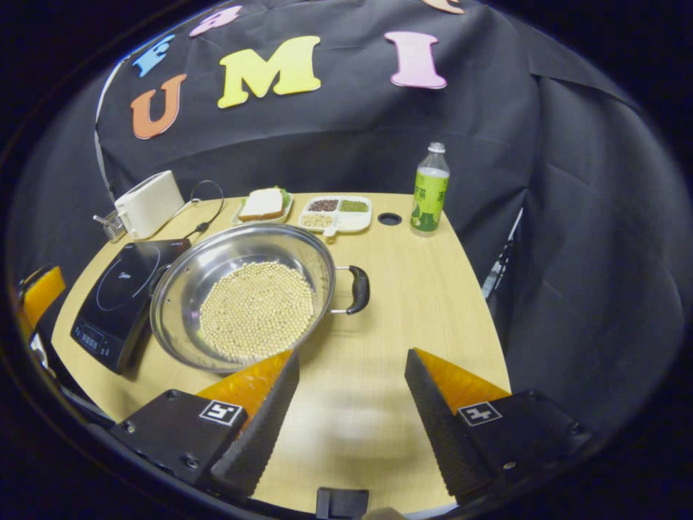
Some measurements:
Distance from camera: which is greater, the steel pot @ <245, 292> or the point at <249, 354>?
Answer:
The steel pot @ <245, 292>.
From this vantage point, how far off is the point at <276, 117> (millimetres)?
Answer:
Around 592 mm.
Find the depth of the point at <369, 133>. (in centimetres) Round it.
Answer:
Around 62 cm.
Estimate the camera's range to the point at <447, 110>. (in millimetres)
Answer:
Around 520 mm.
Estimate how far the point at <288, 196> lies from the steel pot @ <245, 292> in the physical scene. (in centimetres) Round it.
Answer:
Around 37 cm.
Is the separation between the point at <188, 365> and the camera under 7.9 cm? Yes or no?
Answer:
No.
